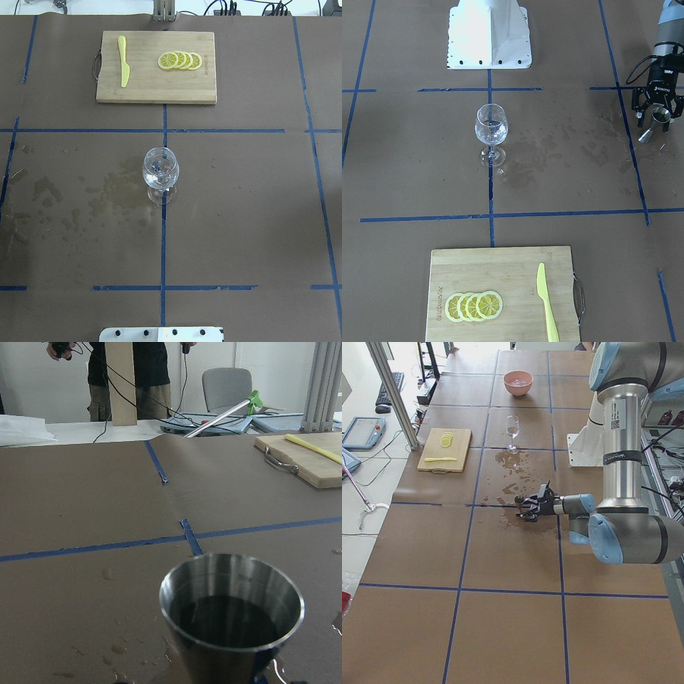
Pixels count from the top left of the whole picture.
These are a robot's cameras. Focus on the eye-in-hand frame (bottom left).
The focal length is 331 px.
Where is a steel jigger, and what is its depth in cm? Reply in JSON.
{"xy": [230, 609], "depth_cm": 18.3}
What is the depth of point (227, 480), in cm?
51.2
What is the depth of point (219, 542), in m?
0.356
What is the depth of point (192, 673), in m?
0.172
